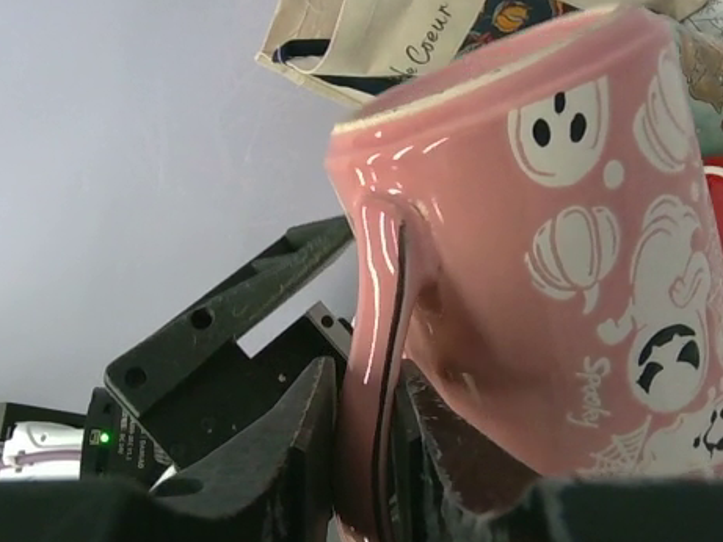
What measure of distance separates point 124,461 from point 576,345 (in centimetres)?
23.2

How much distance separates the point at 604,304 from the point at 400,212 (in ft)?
0.168

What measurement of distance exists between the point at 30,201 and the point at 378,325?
2.565ft

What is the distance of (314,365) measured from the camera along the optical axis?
133 millimetres

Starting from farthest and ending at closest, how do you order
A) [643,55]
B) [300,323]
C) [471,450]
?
[300,323] → [643,55] → [471,450]

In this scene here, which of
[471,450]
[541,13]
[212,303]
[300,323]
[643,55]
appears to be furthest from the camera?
[541,13]

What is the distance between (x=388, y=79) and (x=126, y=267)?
0.488 meters

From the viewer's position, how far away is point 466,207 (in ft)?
0.421

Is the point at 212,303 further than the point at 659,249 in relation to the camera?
Yes

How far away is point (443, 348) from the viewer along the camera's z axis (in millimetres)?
145

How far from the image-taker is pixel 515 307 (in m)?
0.134

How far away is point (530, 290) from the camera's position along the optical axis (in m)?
0.133

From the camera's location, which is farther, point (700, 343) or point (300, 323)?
point (300, 323)

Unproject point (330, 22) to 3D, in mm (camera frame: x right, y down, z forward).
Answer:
(-32, -257, 644)

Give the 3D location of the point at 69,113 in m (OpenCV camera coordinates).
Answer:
(-0.351, -0.189, 0.745)

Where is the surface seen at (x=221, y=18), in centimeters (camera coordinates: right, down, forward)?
(-16.8, -30.4, 74.8)

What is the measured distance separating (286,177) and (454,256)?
75.7 centimetres

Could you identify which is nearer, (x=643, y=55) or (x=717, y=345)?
(x=643, y=55)

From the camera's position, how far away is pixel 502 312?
13.4cm

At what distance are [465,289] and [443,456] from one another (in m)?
0.057

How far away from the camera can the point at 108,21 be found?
71.4 centimetres

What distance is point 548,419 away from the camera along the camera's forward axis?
14.4cm

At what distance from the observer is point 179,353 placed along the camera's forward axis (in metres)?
0.231
